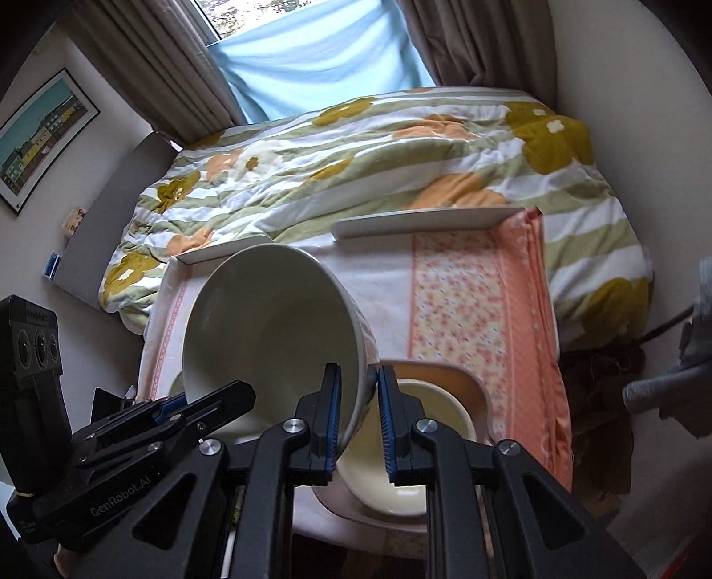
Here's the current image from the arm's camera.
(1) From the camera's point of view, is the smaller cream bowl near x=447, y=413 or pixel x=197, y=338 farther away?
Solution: The smaller cream bowl near x=447, y=413.
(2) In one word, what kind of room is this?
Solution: Bedroom
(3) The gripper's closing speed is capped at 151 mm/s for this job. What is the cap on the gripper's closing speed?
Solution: 151 mm/s
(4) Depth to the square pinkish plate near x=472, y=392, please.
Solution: About 20.0 cm.
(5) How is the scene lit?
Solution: Daylight comes in through the window at the back, leaving the lower corners of the room dim.
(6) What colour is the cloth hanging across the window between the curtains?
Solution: Light blue
